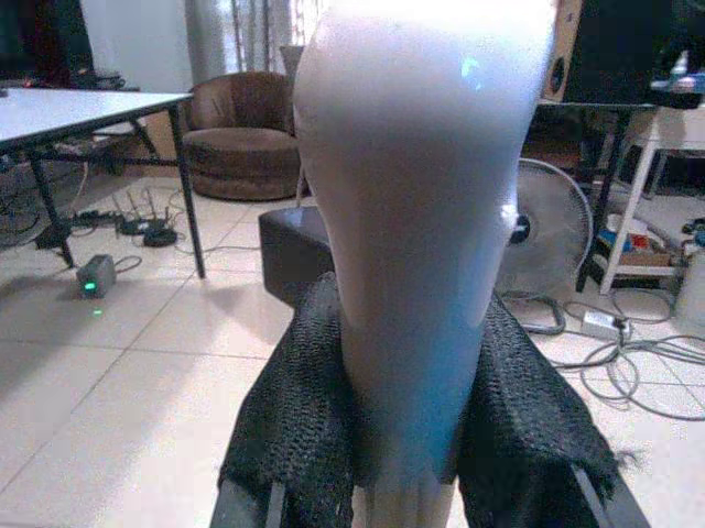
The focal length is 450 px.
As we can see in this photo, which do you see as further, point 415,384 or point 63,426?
point 63,426

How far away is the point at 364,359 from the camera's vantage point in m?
0.061

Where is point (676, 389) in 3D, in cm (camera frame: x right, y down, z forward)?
(81.8, 32.0, 115.1)

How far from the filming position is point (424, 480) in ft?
0.240

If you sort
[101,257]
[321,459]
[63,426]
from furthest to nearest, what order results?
1. [101,257]
2. [63,426]
3. [321,459]

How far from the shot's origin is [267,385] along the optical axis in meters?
0.069

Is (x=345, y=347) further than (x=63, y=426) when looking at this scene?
No

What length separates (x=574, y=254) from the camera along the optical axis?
51.58 inches

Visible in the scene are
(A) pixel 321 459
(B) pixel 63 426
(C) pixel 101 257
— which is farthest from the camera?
(C) pixel 101 257

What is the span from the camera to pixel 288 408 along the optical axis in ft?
0.196

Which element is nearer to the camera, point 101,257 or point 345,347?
point 345,347

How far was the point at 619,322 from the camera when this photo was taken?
1349 millimetres

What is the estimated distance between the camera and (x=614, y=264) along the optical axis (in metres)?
1.517

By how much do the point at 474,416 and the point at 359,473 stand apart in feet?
0.064

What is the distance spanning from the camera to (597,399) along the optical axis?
111.4cm

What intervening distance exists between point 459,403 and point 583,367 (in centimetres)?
132.9

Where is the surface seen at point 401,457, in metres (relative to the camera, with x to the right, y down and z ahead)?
(0.006, 0.028, 0.066)

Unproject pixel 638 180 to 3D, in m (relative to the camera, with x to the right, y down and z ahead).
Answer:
(0.879, -0.264, 1.405)

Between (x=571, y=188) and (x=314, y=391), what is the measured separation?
1408mm

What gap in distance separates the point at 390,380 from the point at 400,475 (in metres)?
0.020

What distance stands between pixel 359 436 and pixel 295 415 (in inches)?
0.43

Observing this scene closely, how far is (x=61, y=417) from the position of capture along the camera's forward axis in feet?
3.385
